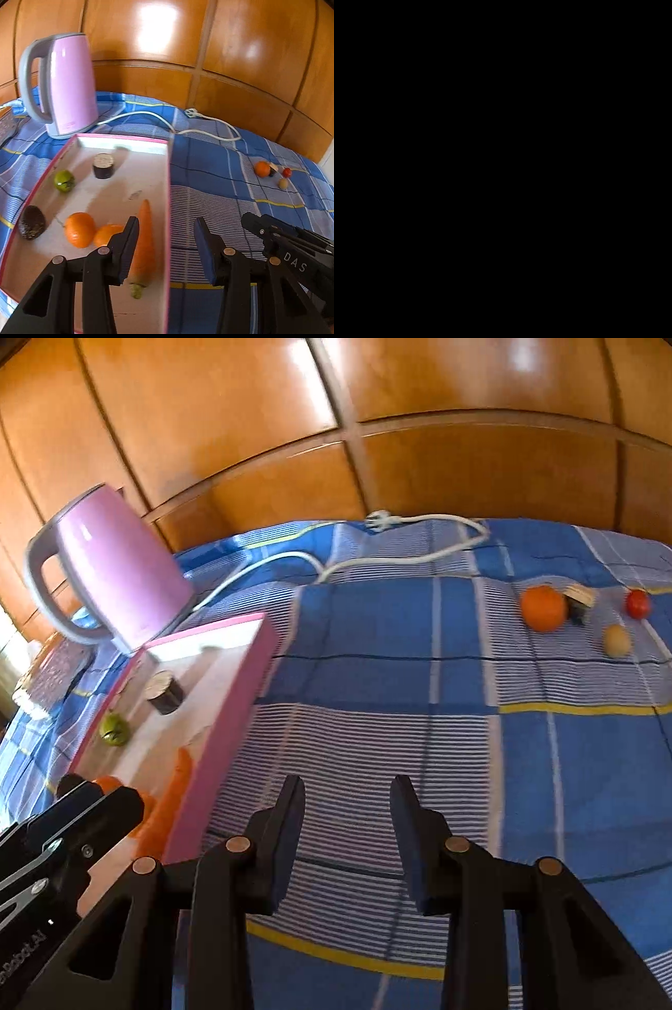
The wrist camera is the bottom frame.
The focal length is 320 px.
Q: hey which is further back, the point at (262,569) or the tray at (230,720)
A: The point at (262,569), I'd say.
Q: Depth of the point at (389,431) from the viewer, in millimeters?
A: The camera is 321 millimeters from the point at (389,431).
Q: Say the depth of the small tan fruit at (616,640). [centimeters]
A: Somewhere near 16.5 centimeters.
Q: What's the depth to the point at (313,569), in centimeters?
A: Approximately 38.3 centimeters.
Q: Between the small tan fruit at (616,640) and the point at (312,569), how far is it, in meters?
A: 0.336 meters or so.
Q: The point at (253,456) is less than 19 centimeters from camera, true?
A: no
